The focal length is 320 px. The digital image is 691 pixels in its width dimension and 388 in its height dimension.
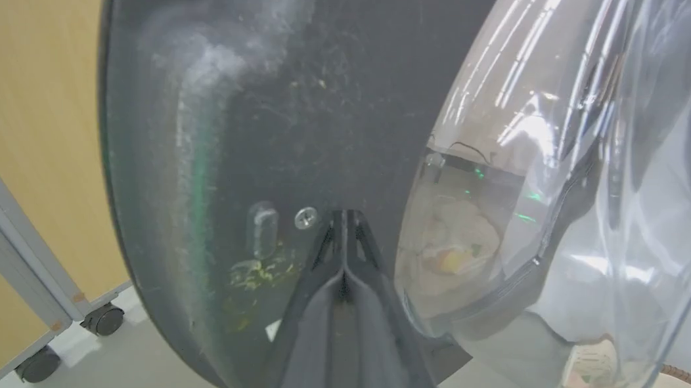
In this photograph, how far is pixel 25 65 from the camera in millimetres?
437

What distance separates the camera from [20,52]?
0.43 meters

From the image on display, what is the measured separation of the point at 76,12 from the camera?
0.46 m

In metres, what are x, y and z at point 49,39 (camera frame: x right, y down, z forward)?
(-0.429, -0.225, 0.448)

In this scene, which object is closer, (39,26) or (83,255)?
(39,26)

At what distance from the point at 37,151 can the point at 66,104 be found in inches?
3.32

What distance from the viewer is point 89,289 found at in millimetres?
630

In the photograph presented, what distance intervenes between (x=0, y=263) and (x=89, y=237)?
131 mm

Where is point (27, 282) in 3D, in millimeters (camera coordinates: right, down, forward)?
(-554, 154, 533)

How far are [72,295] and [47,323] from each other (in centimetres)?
6.5

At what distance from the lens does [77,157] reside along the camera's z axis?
0.53 metres

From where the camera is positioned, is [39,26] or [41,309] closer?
[39,26]

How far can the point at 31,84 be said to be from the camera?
1.475 feet

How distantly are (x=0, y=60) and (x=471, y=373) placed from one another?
0.87m

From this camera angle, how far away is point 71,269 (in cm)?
59.0

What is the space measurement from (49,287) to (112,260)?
10.9 centimetres

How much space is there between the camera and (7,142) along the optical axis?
0.45 m

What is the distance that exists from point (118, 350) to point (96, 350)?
51 mm

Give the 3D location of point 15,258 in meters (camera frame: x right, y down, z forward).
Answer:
(-0.547, 0.107, 0.506)

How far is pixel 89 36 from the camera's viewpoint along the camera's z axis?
48.7 centimetres
